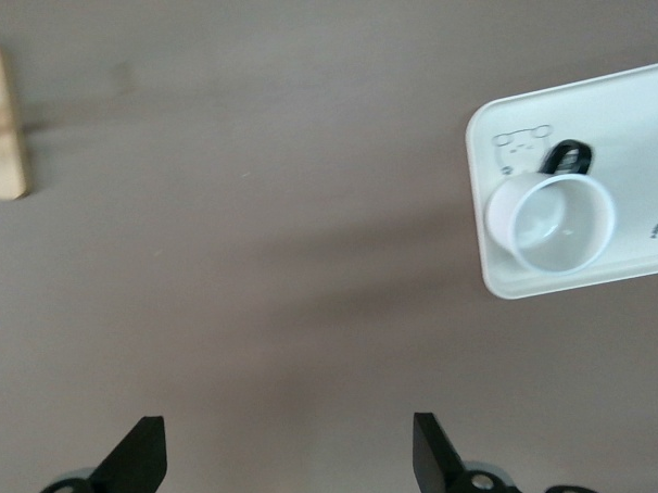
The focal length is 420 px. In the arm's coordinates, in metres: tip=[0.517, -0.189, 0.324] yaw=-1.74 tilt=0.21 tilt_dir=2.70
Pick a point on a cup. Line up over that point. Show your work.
Cup: at (552, 216)
Where the gripper would land: (325, 236)
Offset right in the picture ≈ 0.253 m
Offset up in the picture ≈ 0.019 m
Picture right, in the arm's axes = (cos(yaw), sin(yaw)) = (cos(-1.74), sin(-1.74)) = (-0.168, -0.986)
Picture up, in the arm's axes = (-sin(yaw), cos(yaw)) = (0.986, -0.168)
Move = offset right * picture right + offset up * picture up = 0.253 * (-0.168, -0.986) + 0.019 * (0.986, -0.168) = (-0.024, -0.253) m
Target = tip + move = (0.517, -0.189) + (-0.024, -0.253) = (0.493, -0.442) m
Distance to move = sqrt((-0.024)^2 + (-0.253)^2) = 0.254 m
Lined up before moving (within 0.02 m)? 0.254 >= 0.02, so no
